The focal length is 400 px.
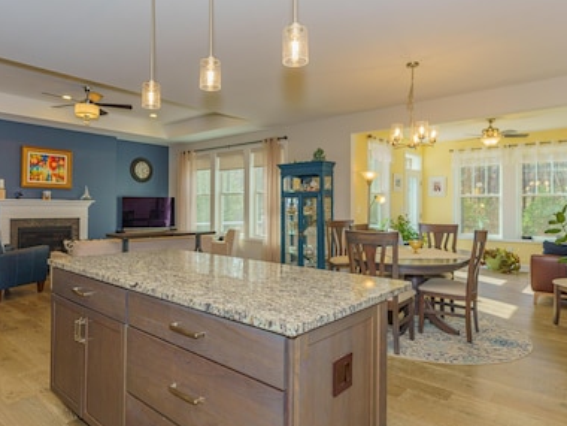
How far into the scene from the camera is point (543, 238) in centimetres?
764

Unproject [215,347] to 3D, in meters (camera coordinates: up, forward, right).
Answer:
(-0.47, 1.39, -0.24)

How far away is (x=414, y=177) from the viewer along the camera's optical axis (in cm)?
874

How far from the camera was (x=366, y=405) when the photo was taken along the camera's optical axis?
1.55m

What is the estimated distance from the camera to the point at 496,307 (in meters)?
5.03

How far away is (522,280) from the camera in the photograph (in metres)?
6.94

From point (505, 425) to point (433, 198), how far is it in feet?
23.0

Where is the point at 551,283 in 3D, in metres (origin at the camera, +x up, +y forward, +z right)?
(-0.88, 5.35, 3.37)

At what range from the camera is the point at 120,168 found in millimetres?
8195

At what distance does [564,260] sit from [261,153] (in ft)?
15.8

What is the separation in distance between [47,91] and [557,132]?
8528 millimetres

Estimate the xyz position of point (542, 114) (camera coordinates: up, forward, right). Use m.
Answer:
(1.49, 6.29, 3.87)

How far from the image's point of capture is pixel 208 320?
4.63 ft

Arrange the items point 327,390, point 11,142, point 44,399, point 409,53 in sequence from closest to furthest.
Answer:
point 327,390 → point 44,399 → point 409,53 → point 11,142

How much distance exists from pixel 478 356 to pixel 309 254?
11.0ft

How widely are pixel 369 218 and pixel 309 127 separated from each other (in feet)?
5.96

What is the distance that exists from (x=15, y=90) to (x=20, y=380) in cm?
455

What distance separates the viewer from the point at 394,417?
7.86 ft

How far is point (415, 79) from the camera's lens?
456 centimetres

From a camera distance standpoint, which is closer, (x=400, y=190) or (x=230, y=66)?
(x=230, y=66)

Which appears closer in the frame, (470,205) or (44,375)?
(44,375)

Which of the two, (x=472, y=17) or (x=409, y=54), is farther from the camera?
(x=409, y=54)

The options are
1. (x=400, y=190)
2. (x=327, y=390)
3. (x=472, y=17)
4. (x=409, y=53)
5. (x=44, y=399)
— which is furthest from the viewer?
(x=400, y=190)
